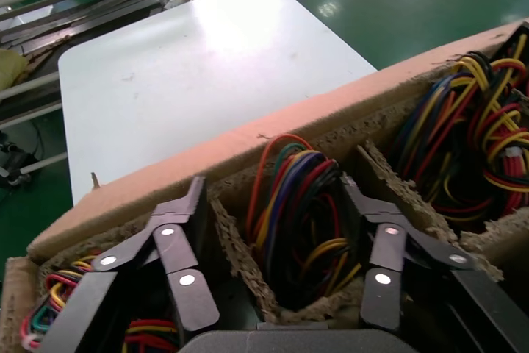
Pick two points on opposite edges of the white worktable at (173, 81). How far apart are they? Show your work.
True size ~ 58.8 cm
Edges: (66, 129), (317, 18)
Apparent size = sqrt((317 - 66)**2 + (129 - 18)**2) = 274 px
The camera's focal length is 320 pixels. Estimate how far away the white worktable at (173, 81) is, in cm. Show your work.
Depth = focal length * true size / apparent size = 320 * 58.8 / 274 = 68.7 cm
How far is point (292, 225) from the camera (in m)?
0.162
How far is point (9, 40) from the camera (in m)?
1.582
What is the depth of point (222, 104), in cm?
62.2
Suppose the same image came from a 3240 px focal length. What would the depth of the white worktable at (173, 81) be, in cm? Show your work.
Depth = focal length * true size / apparent size = 3240 * 58.8 / 274 = 695.3 cm
